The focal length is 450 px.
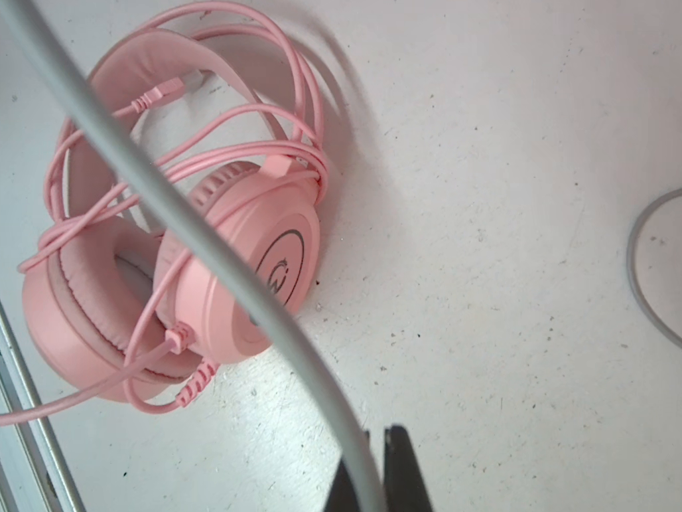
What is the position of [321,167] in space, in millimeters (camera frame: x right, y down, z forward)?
(-11, -50, 261)

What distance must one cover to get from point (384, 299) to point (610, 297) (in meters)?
0.139

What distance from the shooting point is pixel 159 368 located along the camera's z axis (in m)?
0.247

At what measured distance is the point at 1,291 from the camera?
360 millimetres

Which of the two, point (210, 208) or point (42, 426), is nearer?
point (210, 208)

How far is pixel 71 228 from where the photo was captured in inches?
9.42

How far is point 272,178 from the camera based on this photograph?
0.774 ft

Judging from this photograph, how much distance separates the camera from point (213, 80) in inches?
12.71

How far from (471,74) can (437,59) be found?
0.082ft

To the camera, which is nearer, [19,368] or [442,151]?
[442,151]

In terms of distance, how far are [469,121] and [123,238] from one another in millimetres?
221

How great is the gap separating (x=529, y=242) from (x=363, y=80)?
0.491ft

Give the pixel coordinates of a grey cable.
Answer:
[106, 127]

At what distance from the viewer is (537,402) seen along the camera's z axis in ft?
0.894

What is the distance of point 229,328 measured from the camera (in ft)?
0.734

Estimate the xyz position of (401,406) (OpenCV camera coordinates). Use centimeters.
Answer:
(3.9, 8.7, 29.1)

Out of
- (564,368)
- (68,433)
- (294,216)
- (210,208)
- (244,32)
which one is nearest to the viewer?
(210,208)

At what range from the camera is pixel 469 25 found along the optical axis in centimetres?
28.2
